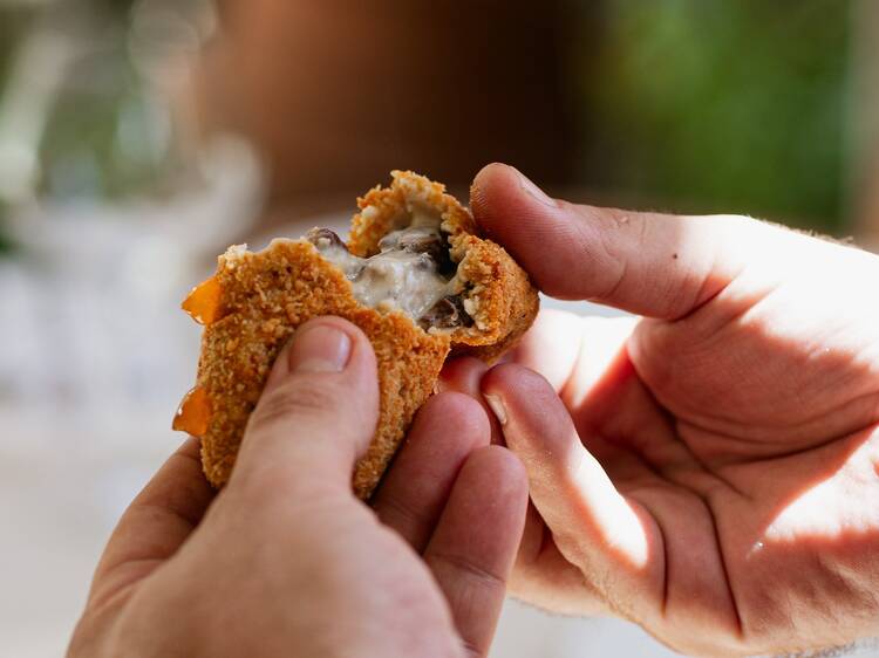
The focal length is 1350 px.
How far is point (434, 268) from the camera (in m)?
0.278
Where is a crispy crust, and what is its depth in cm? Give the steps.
Pixel: (328, 292)
Endpoints: (199, 381), (513, 264)
Size in the image = √((513 - 199)² + (381 - 264)²) = 335 px
Physical size ≈ 6.4 cm
Distance from the camera = focal length · physical size / size in the image = 1350 · 6.4 / 335 = 25.8 cm
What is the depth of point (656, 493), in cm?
32.0
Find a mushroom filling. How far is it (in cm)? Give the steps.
Pixel: (402, 275)
Endpoints: (307, 234), (472, 321)
Size in the image = √((472 - 307)² + (321 - 234)²) = 187 px
Physical size ≈ 3.8 cm
Distance from the camera = focal length · physical size / size in the image = 1350 · 3.8 / 187 = 27.4 cm
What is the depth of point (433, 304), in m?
0.275
